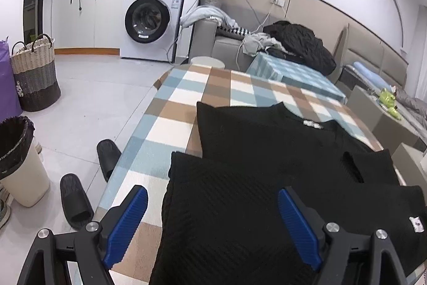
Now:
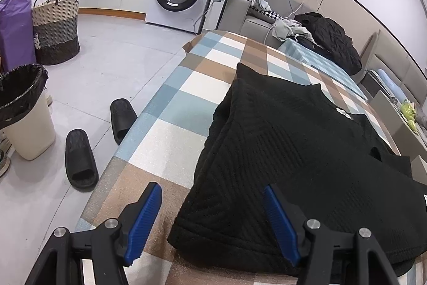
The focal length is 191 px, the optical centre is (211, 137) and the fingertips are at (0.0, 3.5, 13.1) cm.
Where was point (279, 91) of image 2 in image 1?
[238, 123]
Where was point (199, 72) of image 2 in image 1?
[163, 117]
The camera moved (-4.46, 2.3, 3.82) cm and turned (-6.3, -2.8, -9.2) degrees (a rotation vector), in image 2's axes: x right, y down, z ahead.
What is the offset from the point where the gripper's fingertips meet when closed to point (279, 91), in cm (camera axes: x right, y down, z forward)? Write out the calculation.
Match in image 1: (238, 123)
Lens distortion: too large to triangulate
Depth by eye ≈ 32.3 cm
Right of the camera ≈ 12.3 cm
Down from the camera ≈ -8.3 cm
From the fingertips = (right, down, depth) - fingertips = (12.3, -8.3, 32.3) - (0.0, 3.5, 13.1) = (12.3, -11.8, 19.2) cm
If I closed now, would that point be between the fingertips? no
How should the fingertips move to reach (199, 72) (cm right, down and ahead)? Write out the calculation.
Match in image 1: (163, 117)
Lens distortion: small
Without the rotation = (163, 117) rotated by (6.3, 2.8, 9.2) degrees = (177, 89)
Disparity in x = 177 - 199 = -22 px
Pixels from centre = 177 - 211 = -34 px
Depth = (focal length × move right - pixels from centre × move ahead) / disparity = (191 × (-4.46) - (-34) × 3.82) / (-22) = (-851.86 - (-129.88)) / (-22) = -721.98 / (-22) = 32.8 cm
Right of the camera ≈ -2.2 cm
Down from the camera ≈ -11.6 cm
From the fingertips = (right, down, depth) - fingertips = (-2.2, -11.6, 32.8) - (0.0, 3.5, 13.1) = (-2.2, -15.1, 19.7) cm
If I closed now, would that point be between the fingertips? no
